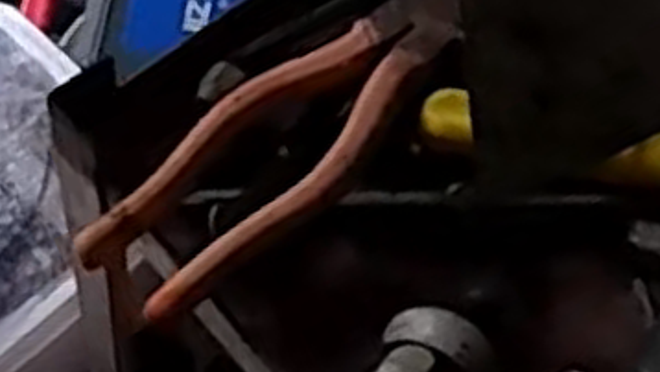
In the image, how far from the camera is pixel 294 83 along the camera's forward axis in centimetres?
43.4

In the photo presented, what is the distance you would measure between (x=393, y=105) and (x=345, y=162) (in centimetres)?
2.8

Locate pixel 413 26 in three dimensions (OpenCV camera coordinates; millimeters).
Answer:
(28, -53, 443)

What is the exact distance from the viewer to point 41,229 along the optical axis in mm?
782

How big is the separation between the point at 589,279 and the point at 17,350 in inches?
17.01

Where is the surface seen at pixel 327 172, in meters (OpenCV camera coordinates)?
(-0.001, -0.004, 0.412)

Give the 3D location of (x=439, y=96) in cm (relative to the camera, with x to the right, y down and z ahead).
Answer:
(3.6, -3.0, 43.8)

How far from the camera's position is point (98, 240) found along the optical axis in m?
0.400

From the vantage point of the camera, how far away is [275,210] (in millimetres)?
406

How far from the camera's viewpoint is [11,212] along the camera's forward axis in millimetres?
778

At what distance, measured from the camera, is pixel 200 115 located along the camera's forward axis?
1.415 feet

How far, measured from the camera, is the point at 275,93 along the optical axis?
0.429m

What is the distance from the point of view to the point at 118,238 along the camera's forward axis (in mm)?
403

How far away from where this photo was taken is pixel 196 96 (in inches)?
17.12
